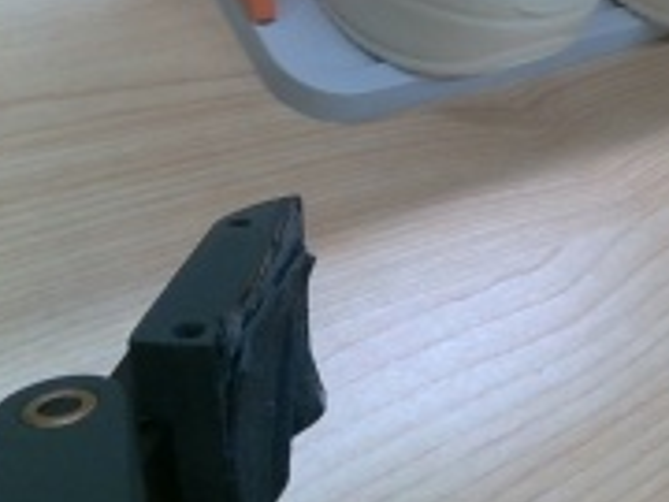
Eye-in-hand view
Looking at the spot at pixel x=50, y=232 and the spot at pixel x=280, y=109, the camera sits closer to the spot at pixel x=50, y=232.
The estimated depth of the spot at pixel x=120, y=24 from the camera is 238 mm.
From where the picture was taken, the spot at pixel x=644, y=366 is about 218 mm away.
